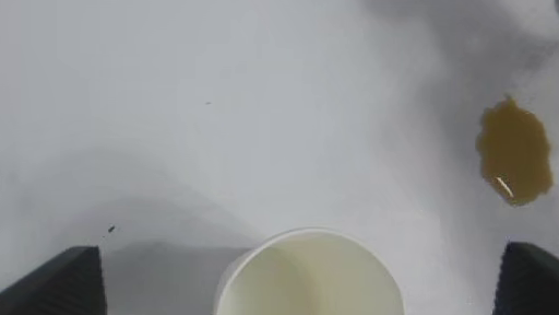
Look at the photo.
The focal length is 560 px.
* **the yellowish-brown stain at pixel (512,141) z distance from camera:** 11.6 inches
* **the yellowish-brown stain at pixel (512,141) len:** 2.2 inches
